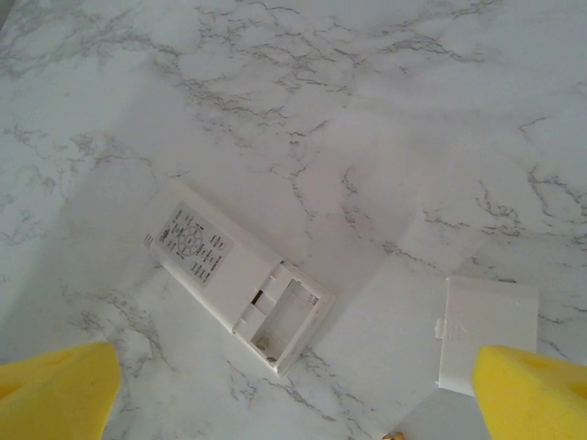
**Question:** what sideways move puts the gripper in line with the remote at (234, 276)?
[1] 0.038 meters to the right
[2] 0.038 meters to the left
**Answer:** 2

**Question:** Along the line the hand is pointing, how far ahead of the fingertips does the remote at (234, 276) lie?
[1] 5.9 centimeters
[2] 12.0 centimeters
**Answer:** 2

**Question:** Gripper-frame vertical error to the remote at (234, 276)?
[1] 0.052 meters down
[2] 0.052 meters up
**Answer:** 1

